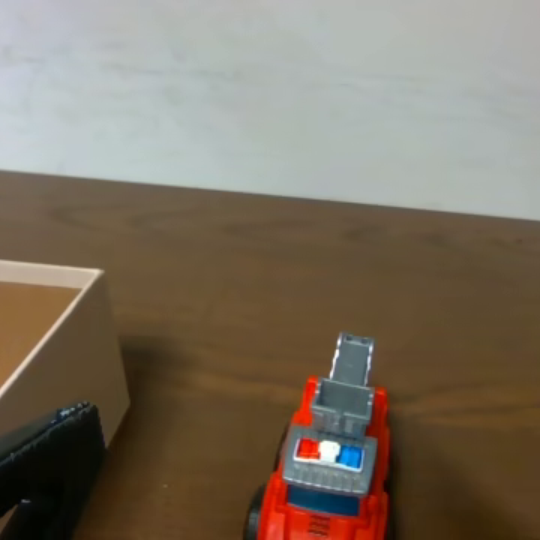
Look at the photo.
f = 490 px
Under 0.07 m from my fingertips to the glossy red toy fire truck?
=> no
